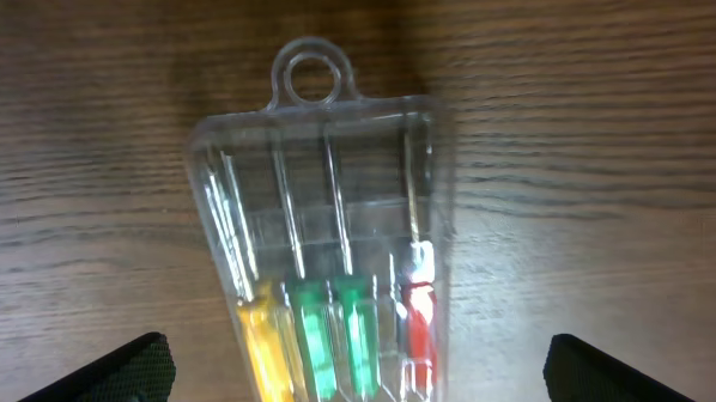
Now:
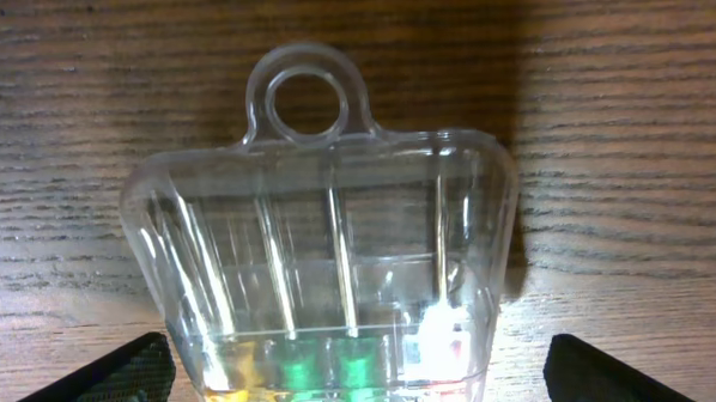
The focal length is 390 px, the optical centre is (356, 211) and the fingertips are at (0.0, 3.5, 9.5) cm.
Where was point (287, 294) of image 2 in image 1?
[297, 234]
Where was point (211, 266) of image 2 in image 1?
[241, 209]
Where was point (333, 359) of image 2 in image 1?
[332, 286]
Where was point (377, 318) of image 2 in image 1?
[366, 255]
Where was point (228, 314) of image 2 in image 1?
[252, 251]
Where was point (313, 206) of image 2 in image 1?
[316, 162]
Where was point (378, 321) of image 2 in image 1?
[367, 257]
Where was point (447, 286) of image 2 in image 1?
[417, 226]
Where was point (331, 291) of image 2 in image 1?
[330, 231]
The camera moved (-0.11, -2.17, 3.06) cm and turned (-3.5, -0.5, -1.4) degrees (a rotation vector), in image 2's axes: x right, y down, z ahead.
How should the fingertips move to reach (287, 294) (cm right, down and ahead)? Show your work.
Same point in image 1: (297, 234)
Lens distortion: small
With the camera's turn undone = (297, 234) rotated by (3.5, 0.5, 1.4) degrees = (300, 209)
Parallax in y = 209 − 294 = -85 px
Pixels from centre = 209 − 211 = -2 px
Depth = (focal length × move down − pixels from centre × move ahead) ÷ parallax = (390 × (-2.17) − (-2) × 3.06) ÷ (-85) = (-846.3 − (-6.12)) ÷ (-85) = -840.18 ÷ (-85) = 9.9 cm
Right of the camera = (x − centre x) × depth ÷ focal length = (287 − 356) × 9.9 ÷ 390 = -1.8 cm
Down from the camera = (y − centre y) × depth ÷ focal length = (294 − 211) × 9.9 ÷ 390 = 2.1 cm
From the fingertips = (right, down, depth) − fingertips = (-1.8, 2.1, 9.9) − (0.0, 3.5, 9.5) = (-1.8, -1.4, 0.4) cm
Between the fingers? maybe
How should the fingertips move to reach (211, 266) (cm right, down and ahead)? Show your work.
Same point in image 1: (241, 209)
Lens distortion: small
With the camera's turn undone = (241, 209) rotated by (3.5, 0.5, 1.4) degrees = (245, 182)
Parallax in y = 182 − 266 = -84 px
Pixels from centre = 182 − 211 = -29 px
Depth = (focal length × move down − pixels from centre × move ahead) ÷ parallax = (390 × (-2.17) − (-29) × 3.06) ÷ (-84) = (-846.3 − (-88.74)) ÷ (-84) = -757.56 ÷ (-84) = 9.0 cm
Right of the camera = (x − centre x) × depth ÷ focal length = (211 − 356) × 9.0 ÷ 390 = -3.3 cm
Down from the camera = (y − centre y) × depth ÷ focal length = (266 − 211) × 9.0 ÷ 390 = 1.3 cm
From the fingertips = (right, down, depth) − fingertips = (-3.3, 1.3, 9.0) − (0.0, 3.5, 9.5) = (-3.3, -2.2, -0.5) cm
Between the fingers? no
